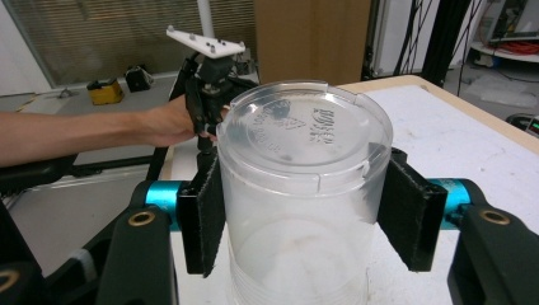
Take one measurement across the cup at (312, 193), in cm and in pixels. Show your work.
Real size: about 4.8 cm
Edge pixels: (224, 193), (380, 193)
Size in pixels = 380 - 224 = 156 px
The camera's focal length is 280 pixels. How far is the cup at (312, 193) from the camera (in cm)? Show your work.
Depth = focal length * real size / size in pixels = 280 * 4.8 / 156 = 8.6 cm
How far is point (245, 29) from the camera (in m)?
2.206
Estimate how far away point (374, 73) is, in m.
2.005
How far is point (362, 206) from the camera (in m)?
0.081
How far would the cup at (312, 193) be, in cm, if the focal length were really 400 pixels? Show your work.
Depth = focal length * real size / size in pixels = 400 * 4.8 / 156 = 12.3 cm
